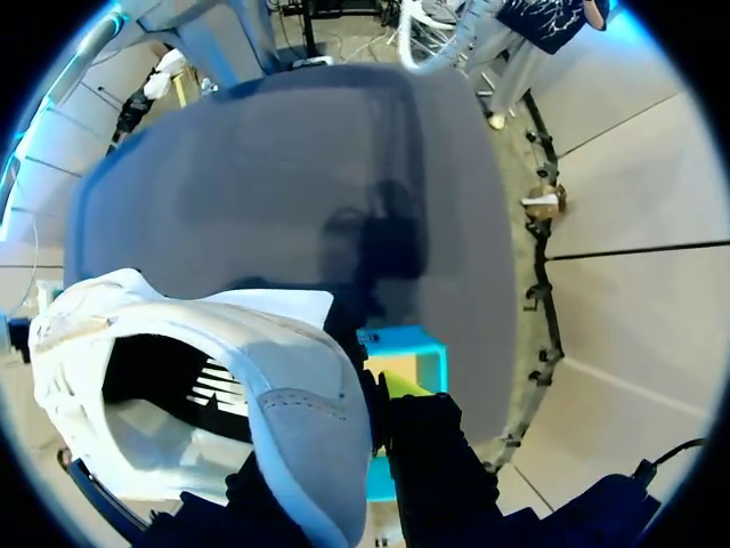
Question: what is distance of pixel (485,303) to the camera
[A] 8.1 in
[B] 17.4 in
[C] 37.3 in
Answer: B

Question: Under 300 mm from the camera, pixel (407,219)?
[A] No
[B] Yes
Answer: A

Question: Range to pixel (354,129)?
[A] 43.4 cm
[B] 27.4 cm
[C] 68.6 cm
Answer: A

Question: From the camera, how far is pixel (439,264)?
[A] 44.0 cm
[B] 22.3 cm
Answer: A

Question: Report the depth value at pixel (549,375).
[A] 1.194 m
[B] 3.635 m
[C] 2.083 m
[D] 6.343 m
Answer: A

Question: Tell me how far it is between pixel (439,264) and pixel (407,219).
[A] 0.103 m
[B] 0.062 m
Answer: A

